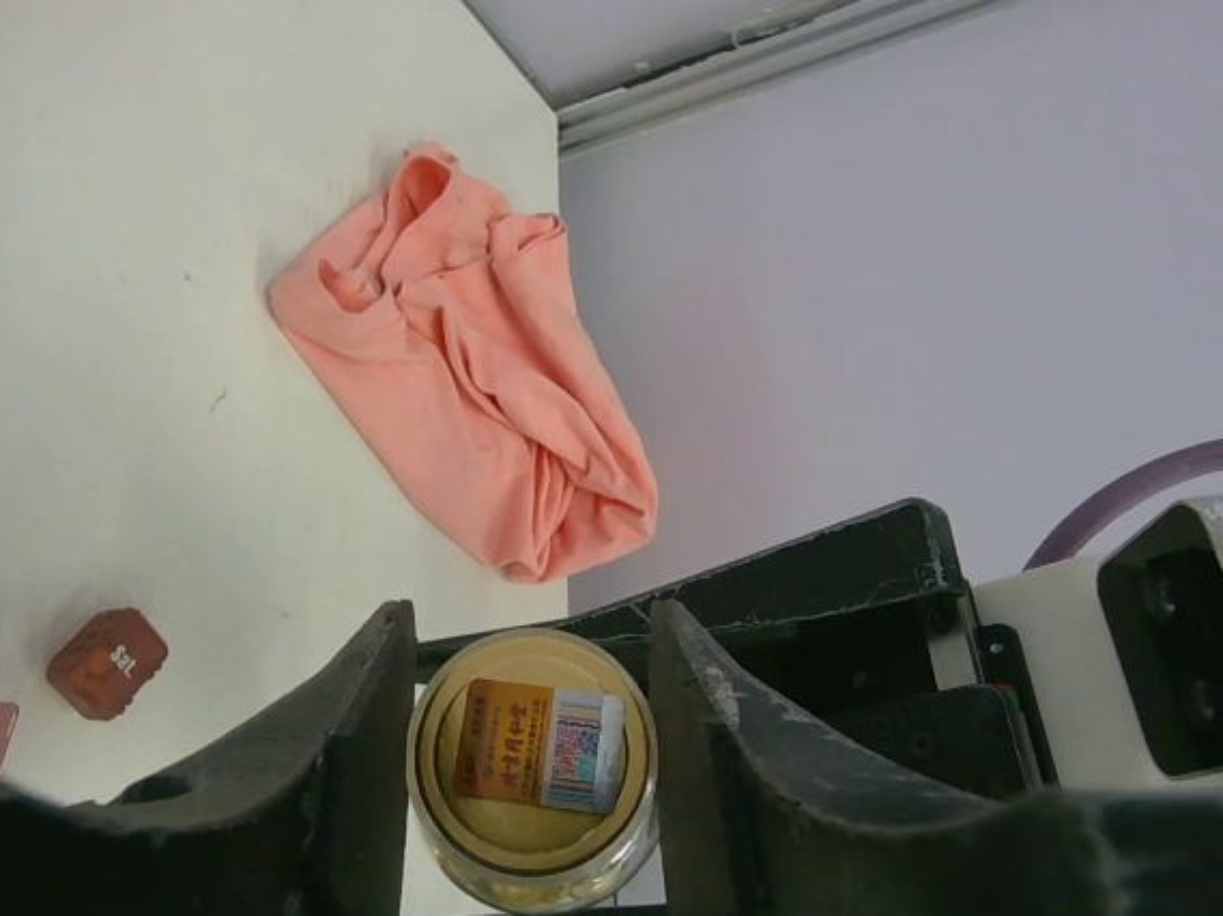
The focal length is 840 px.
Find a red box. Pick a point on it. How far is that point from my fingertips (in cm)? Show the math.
Where the fingertips would meet: pixel (535, 623), depth ~ 14.9 cm
Red box: pixel (117, 654), depth ~ 32.0 cm
Forward = object depth - fingertip depth = 32.0 - 14.9 = 17.1 cm
Right of the fingertips ~ -16.3 cm
Down from the fingertips ~ 3.5 cm
Total distance = sqrt(forward**2 + right**2 + down**2) = sqrt(17.1**2 + (-16.3)**2 + 3.5**2) = 23.9 cm
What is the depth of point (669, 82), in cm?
78.2
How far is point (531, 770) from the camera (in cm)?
12.7
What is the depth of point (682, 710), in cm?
9.5
